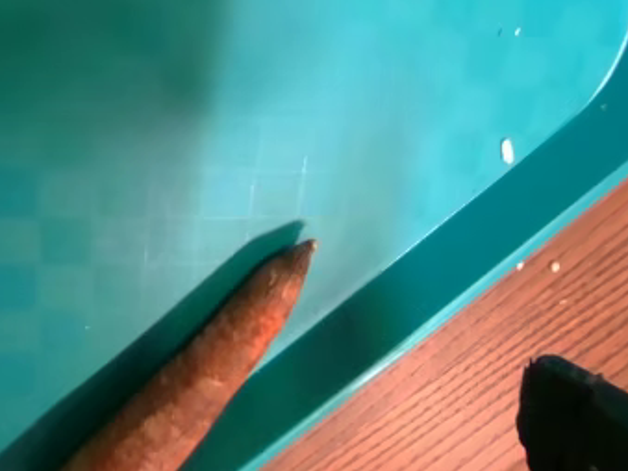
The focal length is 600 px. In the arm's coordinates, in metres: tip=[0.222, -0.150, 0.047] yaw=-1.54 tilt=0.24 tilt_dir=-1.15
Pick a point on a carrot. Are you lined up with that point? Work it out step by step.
Carrot: at (132, 457)
Spot straight below the gripper: (181, 223)
Offset right in the image ≈ -0.016 m
Offset up in the image ≈ -0.053 m
Image right, in the arm's axes = (cos(yaw), sin(yaw)) = (cos(-1.54), sin(-1.54)) = (0.031, -1.000)
Image up, in the arm's axes = (-sin(yaw), cos(yaw)) = (1.000, 0.031)
Move = offset right · image right + offset up · image up = -0.016 · (0.031, -1.000) + (-0.053) · (1.000, 0.031) = (-0.053, 0.014) m
Goal = tip + move = (0.222, -0.150) + (-0.053, 0.014) = (0.169, -0.136) m
Distance to move = √((-0.053)² + 0.014²) = 0.055 m
Lined up (within 0.02 m)? 0.055 ≥ 0.02, so no
